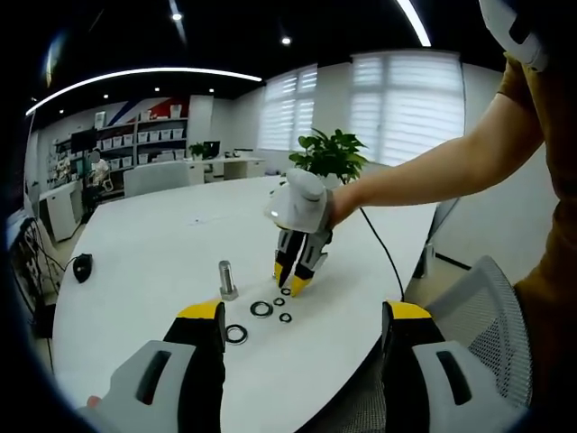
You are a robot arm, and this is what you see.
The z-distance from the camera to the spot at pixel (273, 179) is 138 centimeters.
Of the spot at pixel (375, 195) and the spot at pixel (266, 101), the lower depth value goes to the spot at pixel (375, 195).
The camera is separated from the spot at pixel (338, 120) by 240 centimeters.
